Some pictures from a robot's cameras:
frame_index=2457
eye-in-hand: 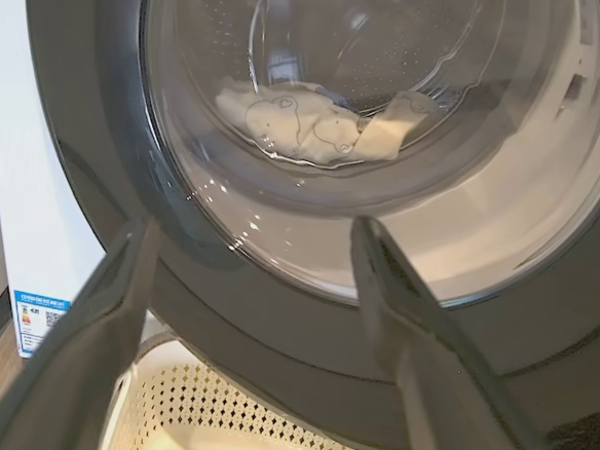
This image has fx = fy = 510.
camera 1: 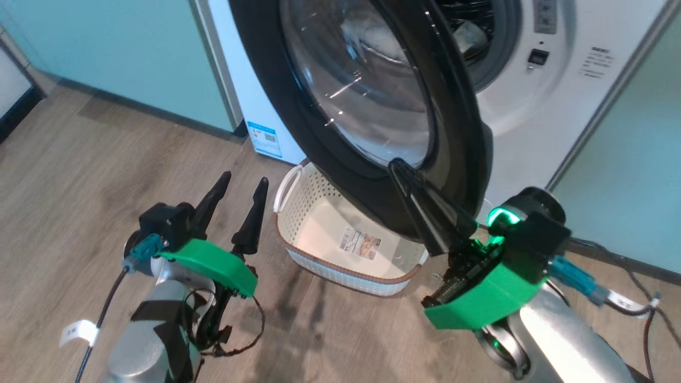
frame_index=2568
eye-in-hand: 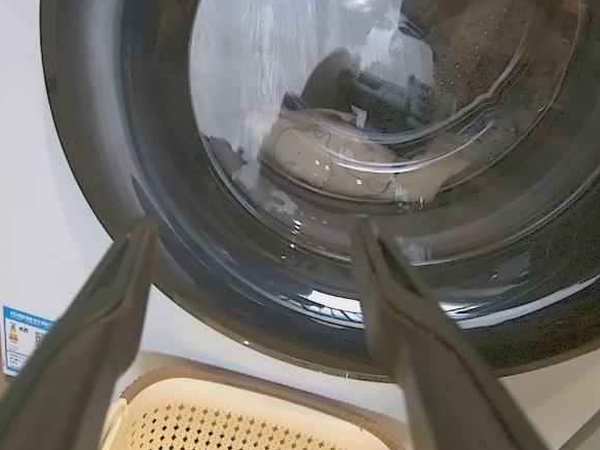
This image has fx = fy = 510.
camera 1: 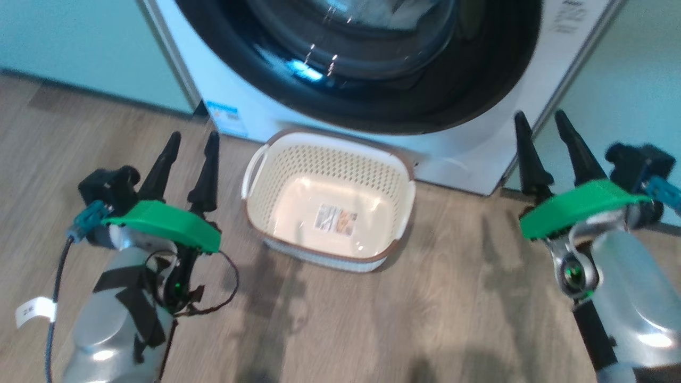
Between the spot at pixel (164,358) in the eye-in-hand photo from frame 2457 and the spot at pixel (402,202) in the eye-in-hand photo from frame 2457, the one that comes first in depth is the spot at pixel (402,202) in the eye-in-hand photo from frame 2457.
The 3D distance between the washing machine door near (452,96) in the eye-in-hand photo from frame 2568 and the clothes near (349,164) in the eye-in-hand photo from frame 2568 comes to 9.1 cm.
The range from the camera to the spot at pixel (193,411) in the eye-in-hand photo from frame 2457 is 60.7 cm.
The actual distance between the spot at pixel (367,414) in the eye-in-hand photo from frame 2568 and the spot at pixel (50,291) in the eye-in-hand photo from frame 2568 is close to 33.9 cm.
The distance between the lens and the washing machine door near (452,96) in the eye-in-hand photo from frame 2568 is 35.2 cm.
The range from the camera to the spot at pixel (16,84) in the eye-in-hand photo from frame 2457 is 39.6 cm.
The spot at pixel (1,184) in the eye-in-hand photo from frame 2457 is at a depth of 45.7 cm.
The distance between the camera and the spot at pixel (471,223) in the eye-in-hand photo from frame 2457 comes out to 46.5 cm.
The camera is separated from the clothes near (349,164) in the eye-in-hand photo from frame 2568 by 39.6 cm.
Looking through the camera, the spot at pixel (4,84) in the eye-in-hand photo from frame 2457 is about 39.8 cm away.
